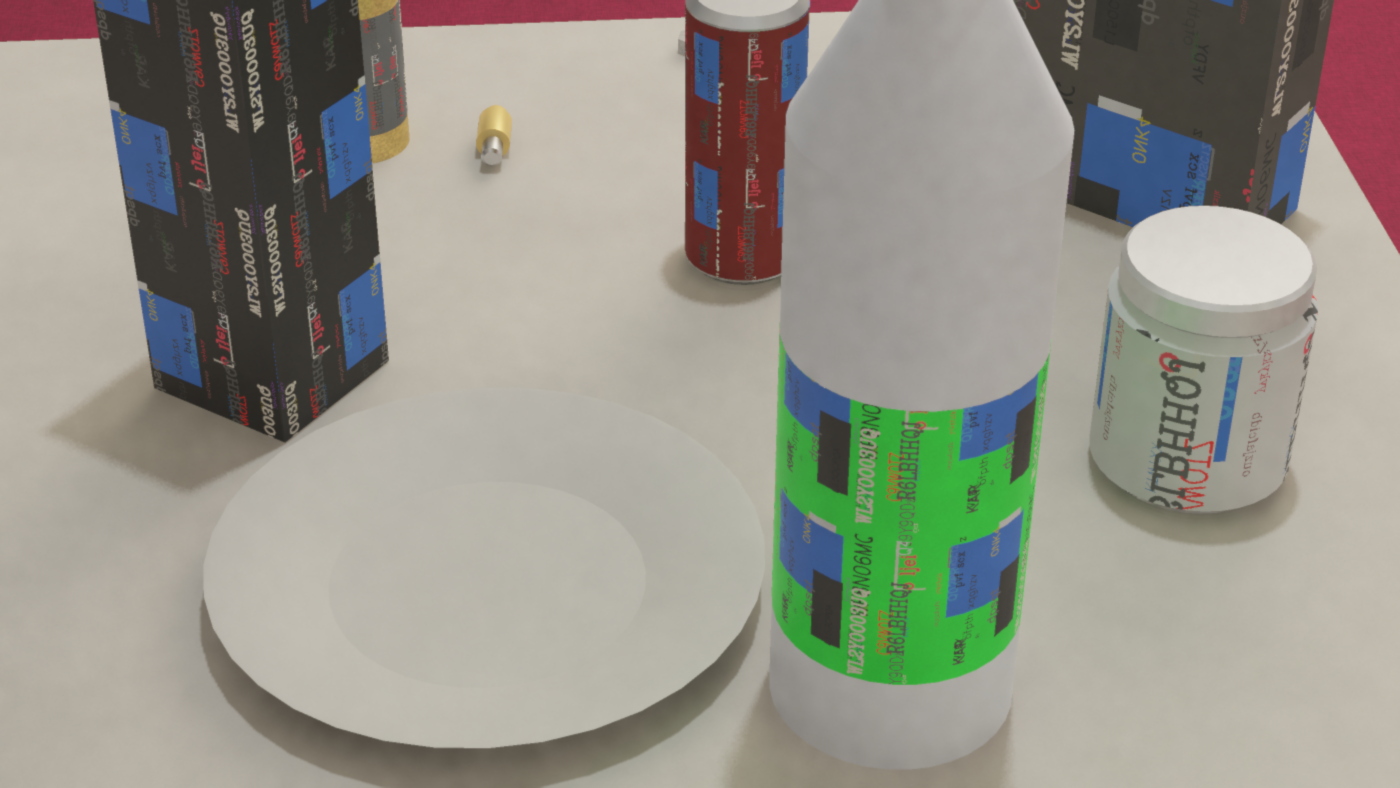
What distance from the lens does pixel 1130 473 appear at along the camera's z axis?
0.956 m

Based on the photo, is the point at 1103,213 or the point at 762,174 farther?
the point at 1103,213

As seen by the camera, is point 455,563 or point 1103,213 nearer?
point 455,563

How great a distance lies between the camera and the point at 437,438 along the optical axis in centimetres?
97.7

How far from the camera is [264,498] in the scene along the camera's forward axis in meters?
0.939

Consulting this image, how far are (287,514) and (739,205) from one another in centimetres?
25.2

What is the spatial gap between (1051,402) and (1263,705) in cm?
19.1

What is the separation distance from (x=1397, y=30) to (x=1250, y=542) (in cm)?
189.1

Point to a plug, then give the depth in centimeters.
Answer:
[493,134], 117.2 centimeters

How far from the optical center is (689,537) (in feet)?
3.049

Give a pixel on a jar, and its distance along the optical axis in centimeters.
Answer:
(1203, 359), 91.0 centimeters

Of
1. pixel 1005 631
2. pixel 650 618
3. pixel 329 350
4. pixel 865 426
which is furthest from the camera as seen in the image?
pixel 329 350

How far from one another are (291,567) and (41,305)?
9.23 inches

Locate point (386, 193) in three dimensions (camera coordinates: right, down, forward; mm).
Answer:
(-149, -95, 1153)

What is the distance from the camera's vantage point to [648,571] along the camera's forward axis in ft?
3.028

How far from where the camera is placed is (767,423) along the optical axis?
1007mm

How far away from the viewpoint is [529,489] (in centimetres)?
96.4

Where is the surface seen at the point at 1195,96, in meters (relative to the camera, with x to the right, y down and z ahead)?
(0.219, -0.132, 1.075)

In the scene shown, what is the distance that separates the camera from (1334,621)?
2.980 feet
